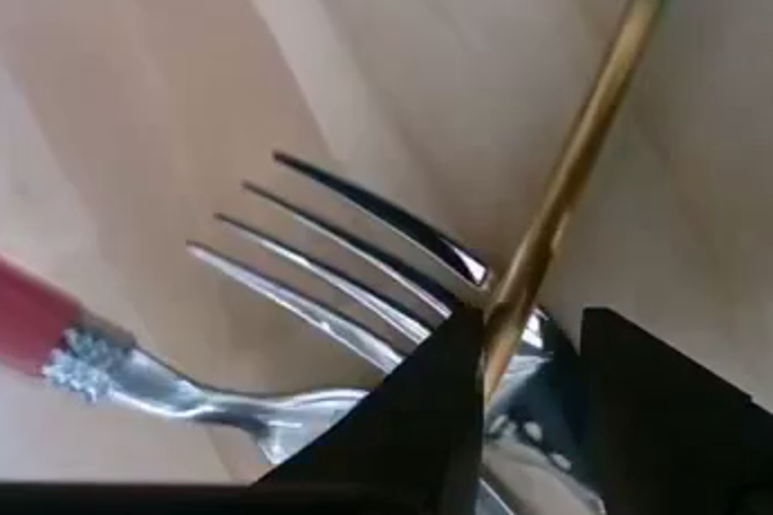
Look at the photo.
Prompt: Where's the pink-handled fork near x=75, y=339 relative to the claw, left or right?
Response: left

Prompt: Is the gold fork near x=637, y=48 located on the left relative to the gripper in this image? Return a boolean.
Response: false

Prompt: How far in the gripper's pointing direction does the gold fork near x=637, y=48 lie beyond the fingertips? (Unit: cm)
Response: 1.1 centimeters

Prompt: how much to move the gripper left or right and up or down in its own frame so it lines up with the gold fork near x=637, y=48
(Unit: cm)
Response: right by 1.5 centimeters / up by 4.2 centimeters

